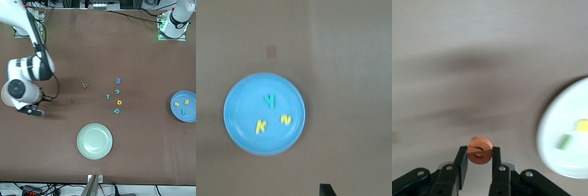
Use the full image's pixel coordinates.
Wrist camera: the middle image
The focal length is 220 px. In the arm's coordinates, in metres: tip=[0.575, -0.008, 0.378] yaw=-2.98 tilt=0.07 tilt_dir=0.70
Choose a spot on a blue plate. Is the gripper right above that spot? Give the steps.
Blue plate: at (241, 132)
Spot straight below the gripper: (275, 112)
Offset right in the image ≈ -0.086 m
Offset up in the image ≈ -0.049 m
Image right, in the arm's axes = (cos(yaw), sin(yaw)) = (cos(-2.98), sin(-2.98)) = (-0.987, -0.161)
Image up, in the arm's axes = (-sin(yaw), cos(yaw)) = (0.161, -0.987)
Move = offset right * image right + offset up * image up = -0.086 * (-0.987, -0.161) + (-0.049) * (0.161, -0.987) = (0.077, 0.062) m
Goal = tip + move = (0.575, -0.008) + (0.077, 0.062) = (0.652, 0.054) m
Length of the move = sqrt(0.077^2 + 0.062^2) = 0.099 m
Lined up (within 0.02 m)? 0.099 >= 0.02, so no
